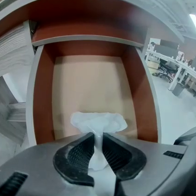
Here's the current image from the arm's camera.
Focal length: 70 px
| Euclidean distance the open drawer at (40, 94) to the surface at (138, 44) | 7.7 inches |
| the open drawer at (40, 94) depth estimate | 3.3 inches |
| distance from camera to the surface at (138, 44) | 4.2 inches |
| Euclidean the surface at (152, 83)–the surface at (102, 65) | 4.4 inches |
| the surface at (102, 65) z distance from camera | 6.1 inches |
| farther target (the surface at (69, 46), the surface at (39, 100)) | the surface at (69, 46) |
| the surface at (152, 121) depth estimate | 3.9 inches |
